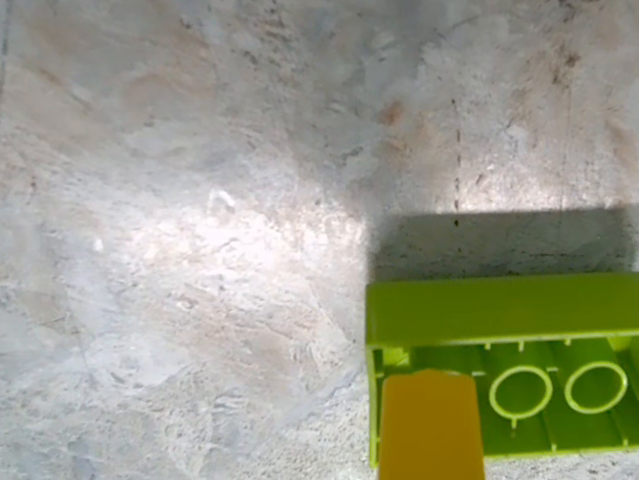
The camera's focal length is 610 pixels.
From the viewpoint, the point at (503,465) is farther than the point at (302,6) by approximately 0.054 meters.
The distance between the lens and the point at (254,231) is 0.137 meters.
In camera coordinates, the point at (558,89) has a depth of 0.118 meters.
The camera sees the point at (583,106) at a depth of 0.120 meters.
From the lens, the point at (624,5) is about 0.109 meters away.
Going straight from the point at (503,465) to the point at (302,6) covers 0.125 meters.
The distance from the camera to the point at (393,55) is 0.117 meters.
